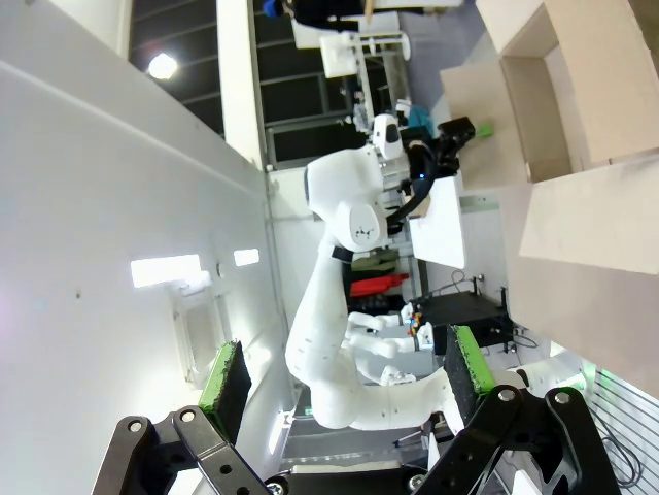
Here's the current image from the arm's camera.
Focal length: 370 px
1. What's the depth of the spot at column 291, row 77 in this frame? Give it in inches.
about 152.3 in
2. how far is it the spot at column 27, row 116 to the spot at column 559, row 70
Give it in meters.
about 1.713 m
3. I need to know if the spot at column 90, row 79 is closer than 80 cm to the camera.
no
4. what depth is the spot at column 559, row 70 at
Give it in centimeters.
about 52.6 cm
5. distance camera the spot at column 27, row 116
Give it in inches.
about 40.9 in
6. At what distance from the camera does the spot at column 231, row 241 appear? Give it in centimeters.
about 316.8 cm
